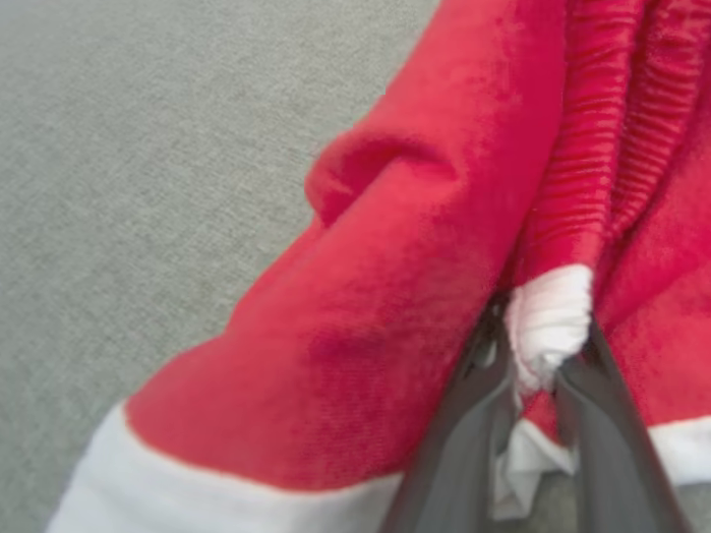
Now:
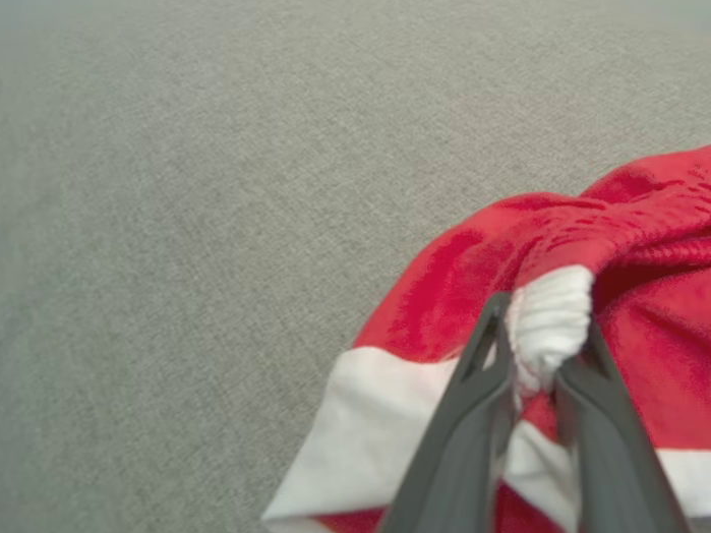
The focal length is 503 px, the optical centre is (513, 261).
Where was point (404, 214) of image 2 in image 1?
[106, 198]
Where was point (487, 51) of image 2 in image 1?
out of view
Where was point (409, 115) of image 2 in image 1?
[124, 84]
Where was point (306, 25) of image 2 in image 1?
[30, 34]
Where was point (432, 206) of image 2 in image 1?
[139, 177]
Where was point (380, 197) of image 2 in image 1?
[81, 190]
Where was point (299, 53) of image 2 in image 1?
[16, 66]
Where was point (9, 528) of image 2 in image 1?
out of view
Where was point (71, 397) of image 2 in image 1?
out of view
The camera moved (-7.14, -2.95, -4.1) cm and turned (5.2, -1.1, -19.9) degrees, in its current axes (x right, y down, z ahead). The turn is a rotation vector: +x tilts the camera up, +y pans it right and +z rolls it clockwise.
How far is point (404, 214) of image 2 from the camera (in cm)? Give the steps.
In image 1: (106, 198)
Lens distortion: too large to triangulate
Depth ≈ 20.5 cm
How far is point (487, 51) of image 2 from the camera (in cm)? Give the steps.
In image 1: out of view, so can't triangulate
Depth ≈ 30.0 cm
